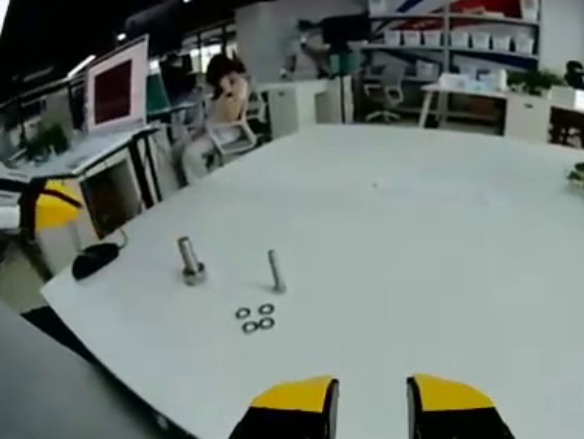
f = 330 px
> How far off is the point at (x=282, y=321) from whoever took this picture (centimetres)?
I'd say 37.0 centimetres.
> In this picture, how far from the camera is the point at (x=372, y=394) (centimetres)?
The point at (x=372, y=394) sits about 26.2 centimetres away.
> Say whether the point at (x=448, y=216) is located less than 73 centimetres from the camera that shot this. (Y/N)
Y.
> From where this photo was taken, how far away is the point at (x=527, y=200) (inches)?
Its depth is about 21.1 inches.
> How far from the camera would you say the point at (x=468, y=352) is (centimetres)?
27.6 centimetres.
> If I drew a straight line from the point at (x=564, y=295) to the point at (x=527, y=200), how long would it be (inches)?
Close to 11.9 inches.
